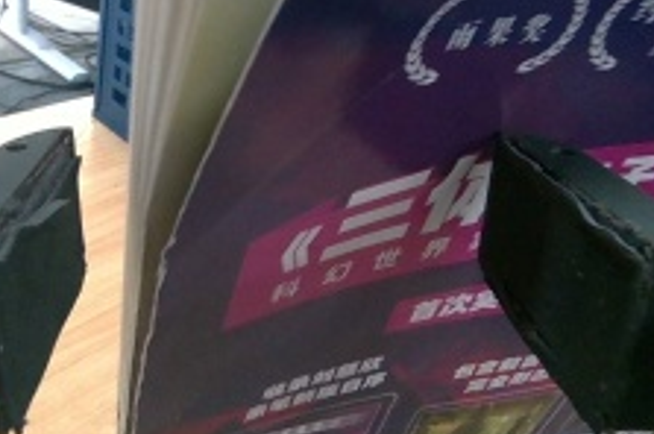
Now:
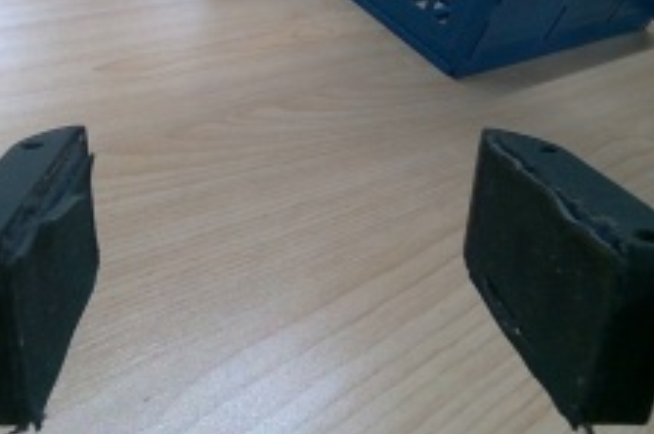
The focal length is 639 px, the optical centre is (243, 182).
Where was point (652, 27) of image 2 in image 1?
hidden
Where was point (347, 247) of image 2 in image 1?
out of view
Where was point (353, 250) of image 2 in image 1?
out of view
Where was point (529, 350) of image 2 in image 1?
on the gripper
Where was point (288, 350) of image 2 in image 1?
out of view
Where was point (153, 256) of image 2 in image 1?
out of view
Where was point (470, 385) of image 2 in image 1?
out of view
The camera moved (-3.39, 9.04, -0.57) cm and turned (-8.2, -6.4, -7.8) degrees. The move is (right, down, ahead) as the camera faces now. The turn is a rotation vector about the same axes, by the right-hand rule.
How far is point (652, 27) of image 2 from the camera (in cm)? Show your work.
Match in image 1: hidden, so can't triangulate
Depth ≈ 51.4 cm
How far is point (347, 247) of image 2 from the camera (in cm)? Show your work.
Match in image 1: out of view, so can't triangulate
Depth ≈ 26.0 cm
